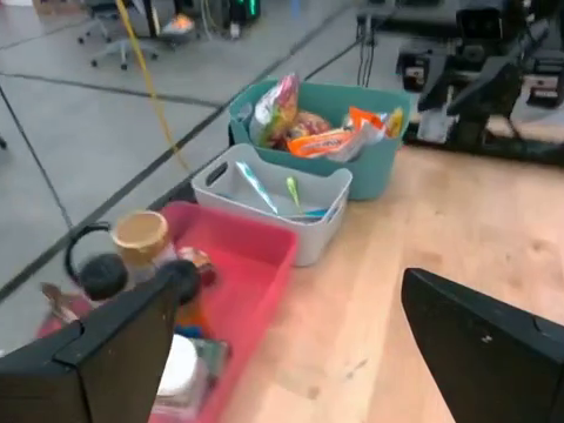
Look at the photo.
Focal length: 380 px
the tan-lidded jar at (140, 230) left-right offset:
left by 13 centimeters
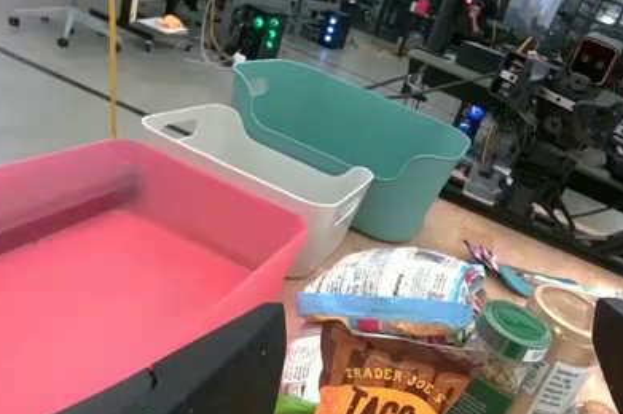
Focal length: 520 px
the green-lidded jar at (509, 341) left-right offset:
right by 6 centimeters
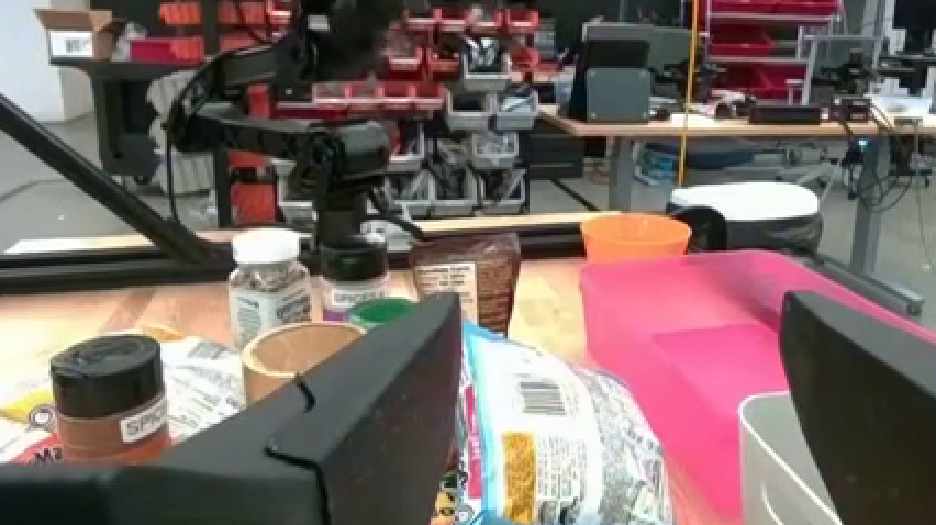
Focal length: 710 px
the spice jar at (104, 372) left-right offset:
left by 21 centimeters
